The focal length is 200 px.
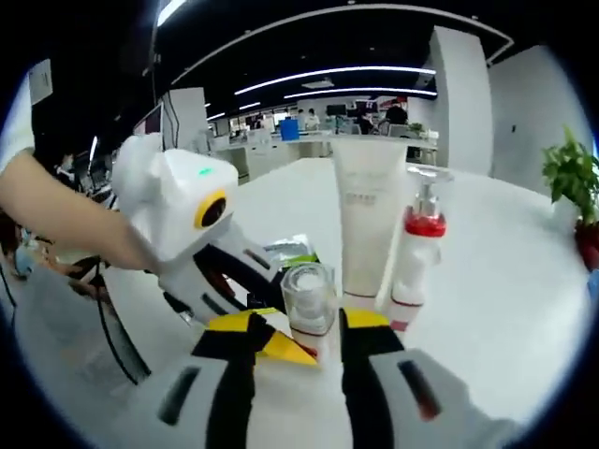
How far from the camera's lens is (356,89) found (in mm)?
4491

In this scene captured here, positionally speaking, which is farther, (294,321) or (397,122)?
(397,122)

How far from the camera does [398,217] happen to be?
148 millimetres

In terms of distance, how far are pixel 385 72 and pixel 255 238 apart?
18.490 ft

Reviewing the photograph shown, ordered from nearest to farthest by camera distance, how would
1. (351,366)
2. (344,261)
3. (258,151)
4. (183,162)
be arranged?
(351,366)
(183,162)
(344,261)
(258,151)

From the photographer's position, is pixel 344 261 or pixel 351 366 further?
pixel 344 261

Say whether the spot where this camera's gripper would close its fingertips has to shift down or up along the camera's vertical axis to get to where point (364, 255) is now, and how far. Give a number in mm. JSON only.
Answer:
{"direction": "up", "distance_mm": 26}

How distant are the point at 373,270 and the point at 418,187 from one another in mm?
87

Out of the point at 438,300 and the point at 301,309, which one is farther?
the point at 438,300

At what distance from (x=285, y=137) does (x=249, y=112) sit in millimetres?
3370

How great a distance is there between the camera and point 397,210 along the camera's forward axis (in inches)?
5.73

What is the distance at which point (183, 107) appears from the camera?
334.5 centimetres

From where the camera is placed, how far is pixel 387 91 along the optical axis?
4.222m

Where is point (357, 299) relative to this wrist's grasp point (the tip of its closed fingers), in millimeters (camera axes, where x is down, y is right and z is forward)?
(30, 56, 73)

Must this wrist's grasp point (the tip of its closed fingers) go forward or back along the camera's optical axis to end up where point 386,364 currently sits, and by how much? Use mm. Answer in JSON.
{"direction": "back", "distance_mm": 75}

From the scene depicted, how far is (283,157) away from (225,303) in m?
2.704

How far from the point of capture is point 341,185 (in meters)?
0.160

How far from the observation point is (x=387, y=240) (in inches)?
6.07

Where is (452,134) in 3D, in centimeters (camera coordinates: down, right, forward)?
(-110.5, 191.9, 167.2)

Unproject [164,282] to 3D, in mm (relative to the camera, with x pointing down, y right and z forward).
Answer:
(40, -89, 105)

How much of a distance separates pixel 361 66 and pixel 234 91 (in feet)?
10.938

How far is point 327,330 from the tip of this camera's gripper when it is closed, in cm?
2.2

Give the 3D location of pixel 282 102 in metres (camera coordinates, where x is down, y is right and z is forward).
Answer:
(-3.685, -0.464, 5.157)

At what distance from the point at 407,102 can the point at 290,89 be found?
342.7 cm

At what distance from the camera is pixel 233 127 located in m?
5.089

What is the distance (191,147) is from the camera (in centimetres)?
364.0

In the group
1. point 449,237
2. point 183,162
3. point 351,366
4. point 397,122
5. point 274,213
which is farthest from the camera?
point 397,122
